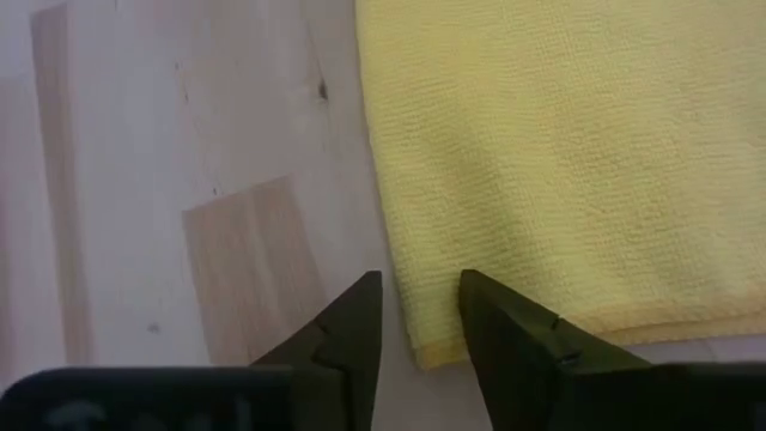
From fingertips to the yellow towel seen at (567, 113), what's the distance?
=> about 2.6 inches
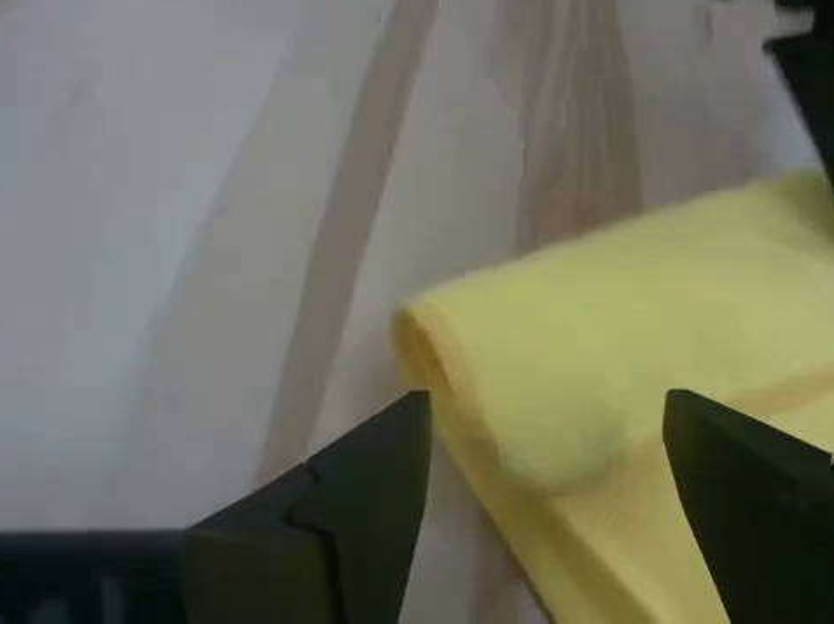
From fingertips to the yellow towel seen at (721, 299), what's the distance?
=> about 3.0 inches
